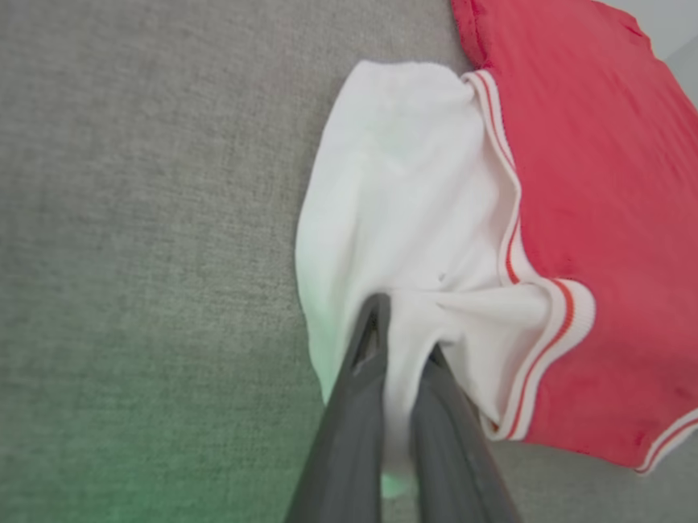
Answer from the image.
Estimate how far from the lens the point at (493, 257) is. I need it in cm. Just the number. 13.9
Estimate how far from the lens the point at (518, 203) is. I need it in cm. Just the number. 15.2
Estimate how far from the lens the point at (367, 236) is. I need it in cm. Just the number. 11.6
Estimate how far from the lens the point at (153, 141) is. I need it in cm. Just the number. 11.5
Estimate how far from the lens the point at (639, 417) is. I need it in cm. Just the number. 16.1
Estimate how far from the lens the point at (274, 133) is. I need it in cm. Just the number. 12.9
